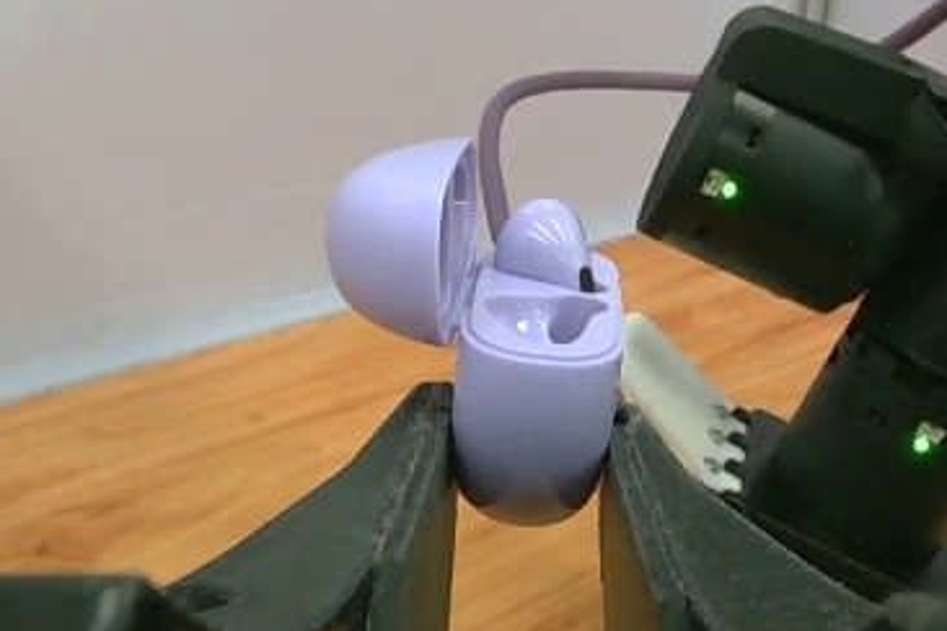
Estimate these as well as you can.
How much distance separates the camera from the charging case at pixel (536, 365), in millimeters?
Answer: 122 millimeters.
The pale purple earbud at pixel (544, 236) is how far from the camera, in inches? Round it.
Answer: 5 inches.
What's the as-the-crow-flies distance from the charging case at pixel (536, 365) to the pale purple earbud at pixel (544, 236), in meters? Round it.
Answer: 0.02 meters.
